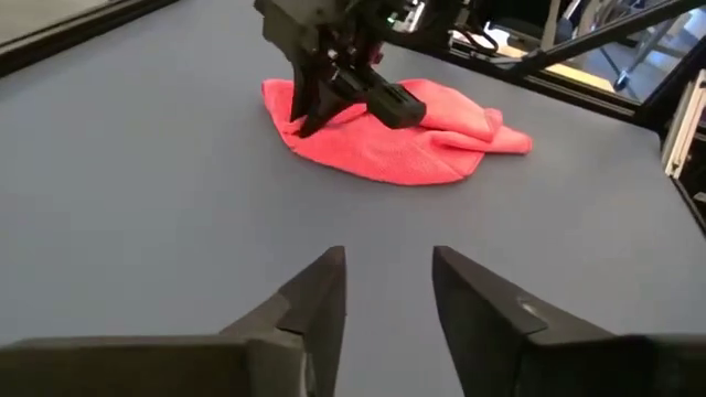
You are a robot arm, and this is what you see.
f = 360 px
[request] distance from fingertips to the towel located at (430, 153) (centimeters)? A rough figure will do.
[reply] About 25 centimeters
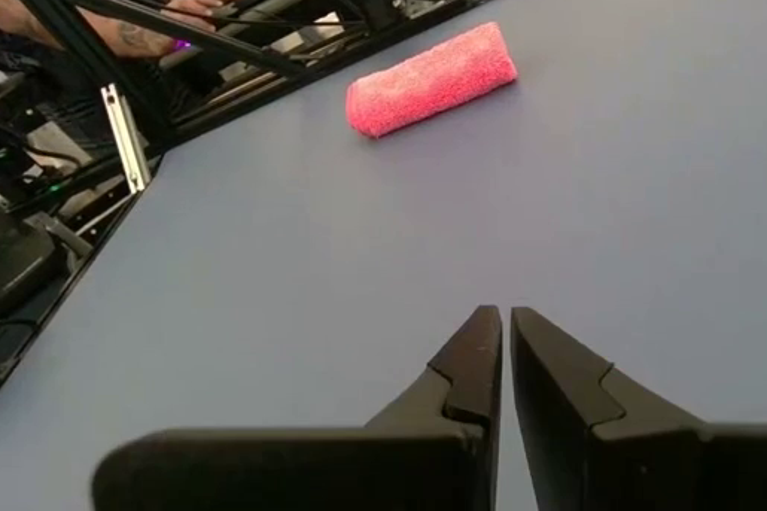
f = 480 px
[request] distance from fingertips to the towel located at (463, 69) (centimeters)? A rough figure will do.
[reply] About 39 centimeters
